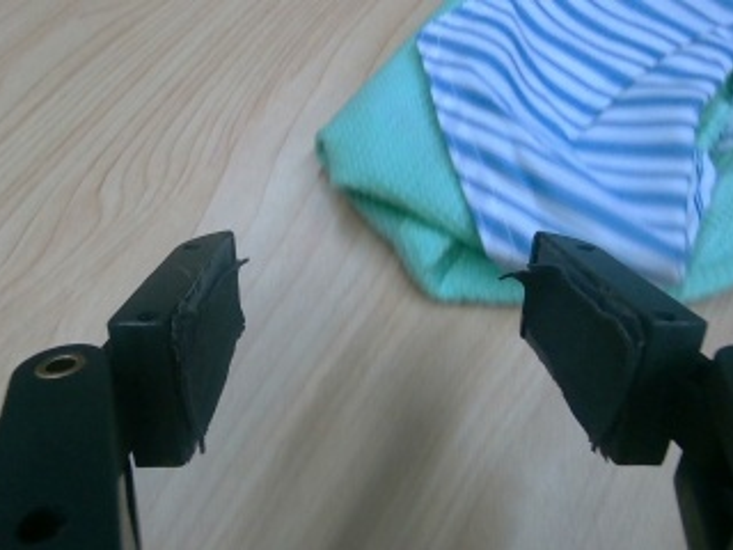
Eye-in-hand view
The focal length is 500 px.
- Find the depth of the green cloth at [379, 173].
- 5.6 in
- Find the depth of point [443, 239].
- 5.6 in
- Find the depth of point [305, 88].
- 7.2 in
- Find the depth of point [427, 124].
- 5.8 in
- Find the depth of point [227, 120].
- 6.9 in
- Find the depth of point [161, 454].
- 3.0 in
